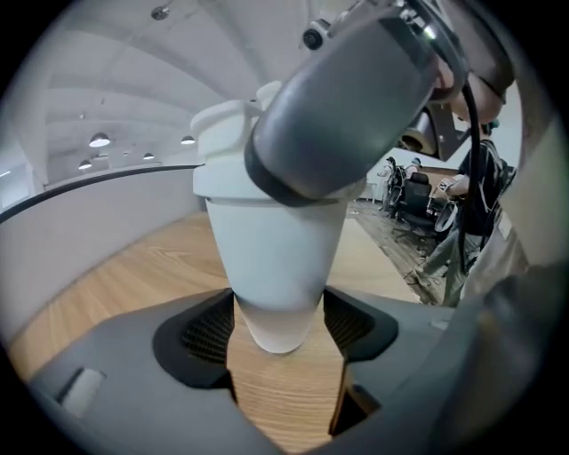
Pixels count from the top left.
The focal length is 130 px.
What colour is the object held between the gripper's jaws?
White

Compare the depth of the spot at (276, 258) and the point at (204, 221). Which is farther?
point at (204, 221)

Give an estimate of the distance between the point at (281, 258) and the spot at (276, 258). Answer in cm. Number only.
0.2

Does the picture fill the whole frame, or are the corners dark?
The corners are black because the wide, fisheye-style view is circular.

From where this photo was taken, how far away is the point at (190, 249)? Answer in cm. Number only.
32.9

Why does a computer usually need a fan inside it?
A fan moves air over hot parts such as the processor so they don't overheat.

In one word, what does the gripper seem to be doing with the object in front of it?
Grasping

